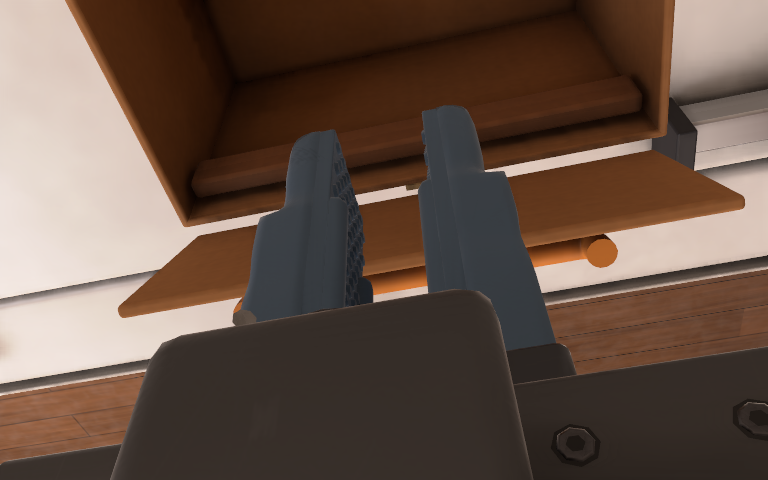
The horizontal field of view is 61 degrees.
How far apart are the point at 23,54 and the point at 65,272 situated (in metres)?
0.22

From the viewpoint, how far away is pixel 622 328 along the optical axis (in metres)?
2.03

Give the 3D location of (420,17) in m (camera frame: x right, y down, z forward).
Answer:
(0.027, -0.162, 0.479)

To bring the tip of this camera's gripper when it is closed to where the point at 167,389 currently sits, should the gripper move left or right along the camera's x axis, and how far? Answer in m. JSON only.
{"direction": "left", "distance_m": 0.019}

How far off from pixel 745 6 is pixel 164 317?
1.919 ft

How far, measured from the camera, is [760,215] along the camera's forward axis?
608mm

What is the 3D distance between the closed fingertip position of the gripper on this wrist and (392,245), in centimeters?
12.2

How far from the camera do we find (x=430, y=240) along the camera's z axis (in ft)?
0.37

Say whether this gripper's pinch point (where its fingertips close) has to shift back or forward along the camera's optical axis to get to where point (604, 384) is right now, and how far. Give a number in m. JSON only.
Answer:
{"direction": "back", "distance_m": 0.086}

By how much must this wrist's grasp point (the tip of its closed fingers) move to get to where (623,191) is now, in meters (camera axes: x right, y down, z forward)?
(0.101, -0.004, 0.125)

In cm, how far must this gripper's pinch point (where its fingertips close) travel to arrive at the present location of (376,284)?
12.4

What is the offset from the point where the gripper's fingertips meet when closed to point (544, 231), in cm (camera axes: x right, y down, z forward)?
(6.1, 1.4, 9.8)

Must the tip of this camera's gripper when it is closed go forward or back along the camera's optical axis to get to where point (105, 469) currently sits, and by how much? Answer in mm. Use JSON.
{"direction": "back", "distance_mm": 80}

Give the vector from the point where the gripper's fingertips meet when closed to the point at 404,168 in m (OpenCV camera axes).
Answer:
(0.010, -0.023, 0.209)

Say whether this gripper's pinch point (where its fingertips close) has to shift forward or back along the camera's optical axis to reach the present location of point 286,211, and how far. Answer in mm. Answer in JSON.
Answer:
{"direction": "back", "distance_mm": 31}

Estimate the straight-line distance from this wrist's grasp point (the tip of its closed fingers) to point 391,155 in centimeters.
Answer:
21.1

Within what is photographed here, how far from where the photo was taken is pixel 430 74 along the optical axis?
0.45 meters

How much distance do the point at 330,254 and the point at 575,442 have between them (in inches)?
2.35

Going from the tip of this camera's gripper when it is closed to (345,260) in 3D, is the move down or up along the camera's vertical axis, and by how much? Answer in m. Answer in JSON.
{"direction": "down", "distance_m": 0.021}

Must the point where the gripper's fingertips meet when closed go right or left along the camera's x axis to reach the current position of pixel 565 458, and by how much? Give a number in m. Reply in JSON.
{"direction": "right", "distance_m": 0.017}
